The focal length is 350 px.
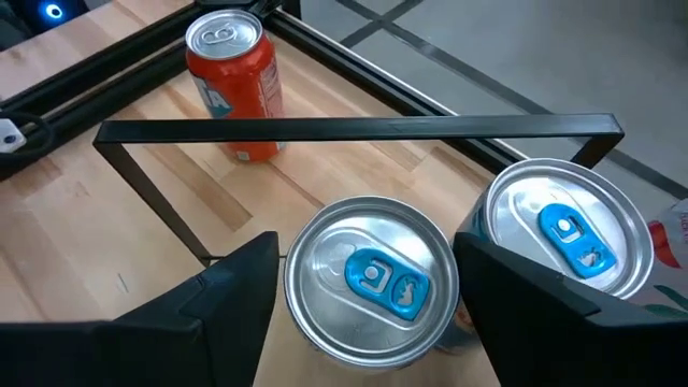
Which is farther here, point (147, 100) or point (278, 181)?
point (147, 100)

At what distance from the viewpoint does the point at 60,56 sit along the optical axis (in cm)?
41.8

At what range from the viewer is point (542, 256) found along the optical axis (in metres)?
0.108

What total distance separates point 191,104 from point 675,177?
68.17 inches

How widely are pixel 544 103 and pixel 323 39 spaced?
4.807 feet

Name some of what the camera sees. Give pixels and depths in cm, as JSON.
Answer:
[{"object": "silver-topped can", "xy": [370, 282], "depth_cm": 9.9}, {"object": "orange can", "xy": [238, 87], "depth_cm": 25.7}]

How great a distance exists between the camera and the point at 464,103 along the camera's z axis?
60.31 inches

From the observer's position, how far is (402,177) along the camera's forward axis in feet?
1.096

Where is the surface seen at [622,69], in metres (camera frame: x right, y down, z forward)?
(1.336, -0.581, 1.645)

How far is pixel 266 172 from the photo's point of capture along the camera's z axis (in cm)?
33.7

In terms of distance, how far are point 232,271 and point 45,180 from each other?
364 millimetres

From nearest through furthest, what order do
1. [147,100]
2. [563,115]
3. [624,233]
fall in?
1. [624,233]
2. [563,115]
3. [147,100]

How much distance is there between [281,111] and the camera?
319 millimetres

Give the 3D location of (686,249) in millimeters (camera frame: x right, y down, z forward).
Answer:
(141, 24, 142)

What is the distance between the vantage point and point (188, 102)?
1.254 feet

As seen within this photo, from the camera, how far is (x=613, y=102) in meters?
1.537

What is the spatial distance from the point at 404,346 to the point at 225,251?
0.777ft

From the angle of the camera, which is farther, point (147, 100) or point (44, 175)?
point (147, 100)
